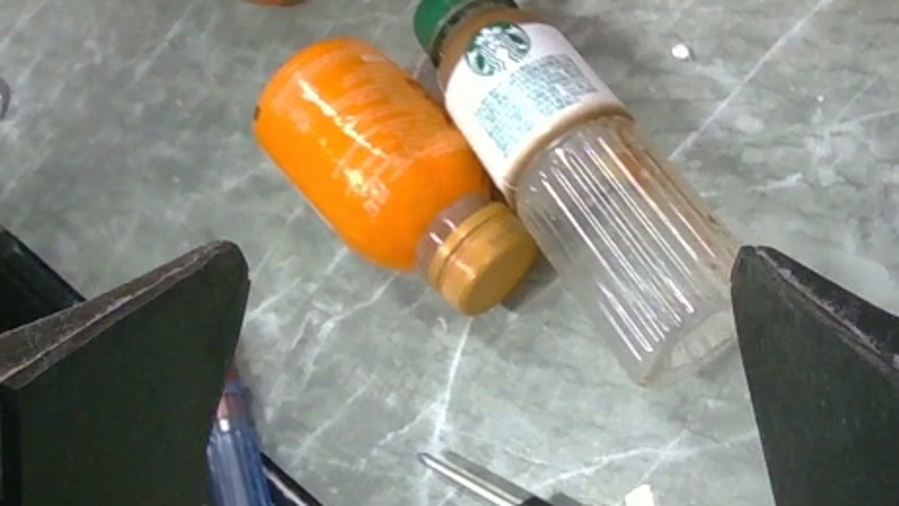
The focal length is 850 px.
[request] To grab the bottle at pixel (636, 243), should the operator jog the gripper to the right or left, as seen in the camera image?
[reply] right
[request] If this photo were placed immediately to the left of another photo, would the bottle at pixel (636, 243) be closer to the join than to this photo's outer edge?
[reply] yes
